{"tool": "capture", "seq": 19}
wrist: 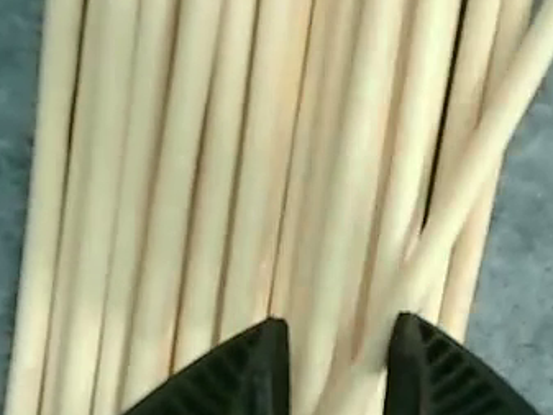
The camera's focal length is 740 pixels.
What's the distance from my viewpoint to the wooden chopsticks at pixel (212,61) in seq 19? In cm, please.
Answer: 12.8 cm.
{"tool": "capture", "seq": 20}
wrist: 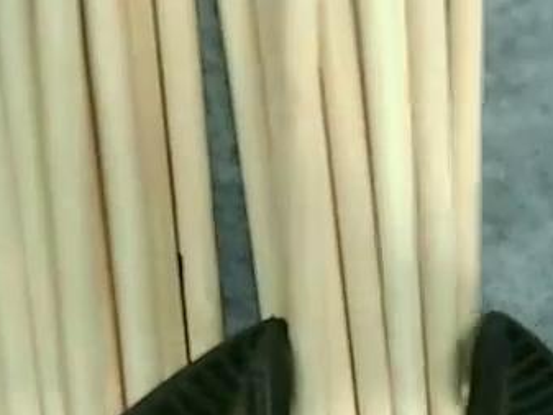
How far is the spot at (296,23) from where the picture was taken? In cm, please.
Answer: 10.8 cm.
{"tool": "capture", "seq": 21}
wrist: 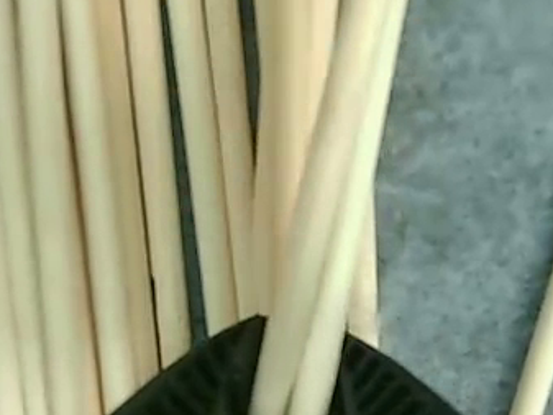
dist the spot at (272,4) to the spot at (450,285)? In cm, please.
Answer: 6.0 cm.
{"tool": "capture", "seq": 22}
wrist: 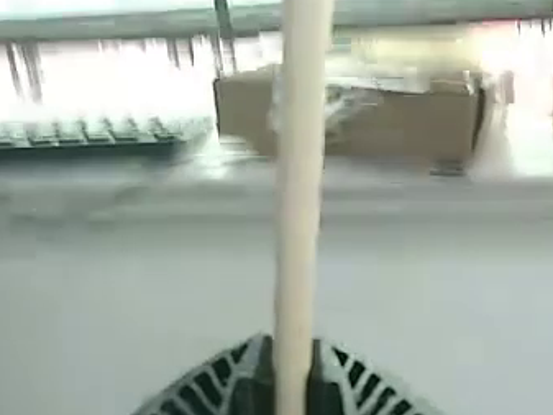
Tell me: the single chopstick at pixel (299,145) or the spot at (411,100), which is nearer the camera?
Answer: The single chopstick at pixel (299,145).
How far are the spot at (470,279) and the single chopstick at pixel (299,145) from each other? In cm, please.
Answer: 43.2 cm.
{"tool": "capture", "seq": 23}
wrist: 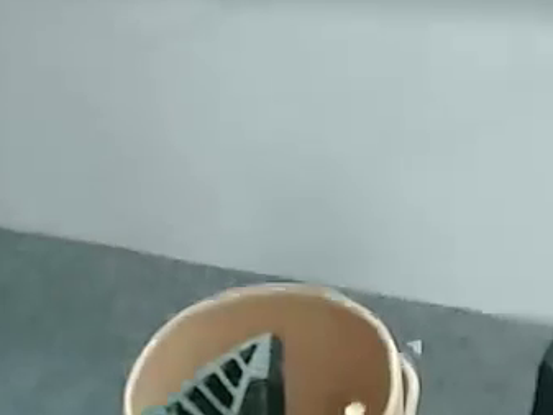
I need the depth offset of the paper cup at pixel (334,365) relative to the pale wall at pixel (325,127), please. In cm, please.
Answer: -25.2 cm.
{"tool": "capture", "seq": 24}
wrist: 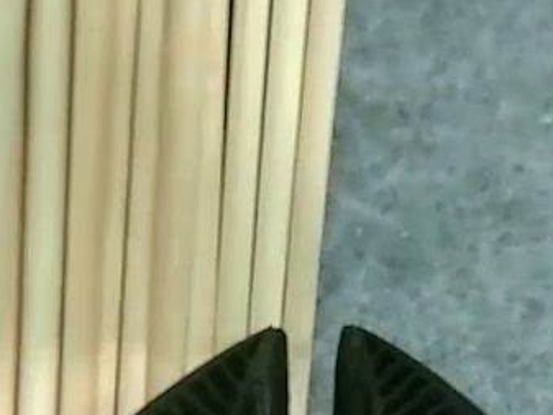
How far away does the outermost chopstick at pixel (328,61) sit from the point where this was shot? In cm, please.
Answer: 11.5 cm.
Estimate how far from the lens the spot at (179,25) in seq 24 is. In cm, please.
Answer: 11.3 cm.
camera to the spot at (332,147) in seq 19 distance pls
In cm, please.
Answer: 12.4 cm.
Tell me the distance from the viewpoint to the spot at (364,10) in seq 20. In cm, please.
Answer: 10.8 cm.
